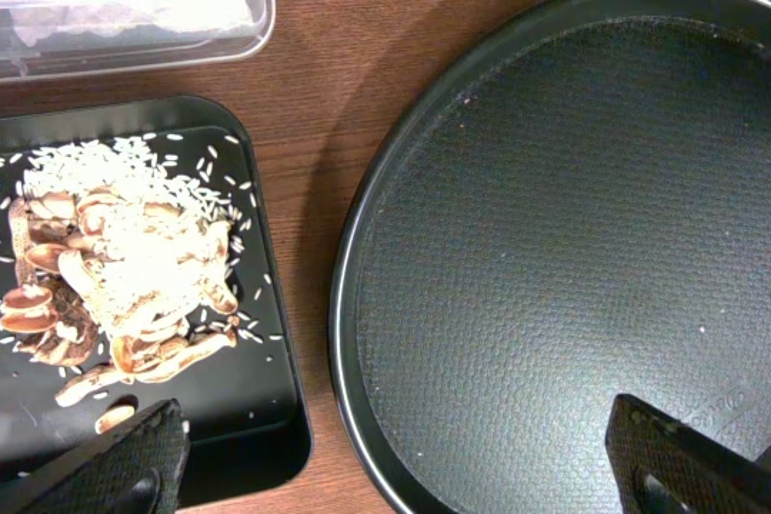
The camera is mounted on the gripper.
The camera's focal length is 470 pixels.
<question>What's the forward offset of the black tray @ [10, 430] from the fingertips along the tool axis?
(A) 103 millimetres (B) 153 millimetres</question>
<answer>A</answer>
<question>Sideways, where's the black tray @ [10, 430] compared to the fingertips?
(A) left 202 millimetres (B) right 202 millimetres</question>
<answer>A</answer>
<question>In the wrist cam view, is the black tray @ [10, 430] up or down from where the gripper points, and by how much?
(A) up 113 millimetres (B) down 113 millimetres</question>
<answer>B</answer>
